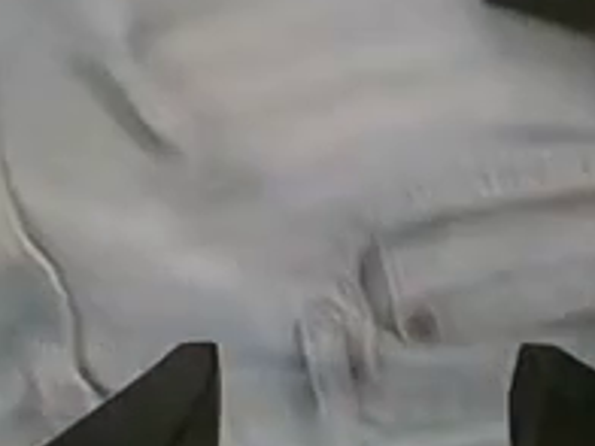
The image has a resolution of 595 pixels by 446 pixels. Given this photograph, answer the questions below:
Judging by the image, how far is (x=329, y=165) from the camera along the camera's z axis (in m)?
0.28

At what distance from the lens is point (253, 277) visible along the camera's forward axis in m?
0.28

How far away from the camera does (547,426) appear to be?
89 millimetres

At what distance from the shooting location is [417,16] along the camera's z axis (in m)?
0.27

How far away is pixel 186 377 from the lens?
0.308 feet

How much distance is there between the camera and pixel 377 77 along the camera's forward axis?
274 millimetres

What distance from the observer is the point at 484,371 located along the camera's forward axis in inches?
11.41
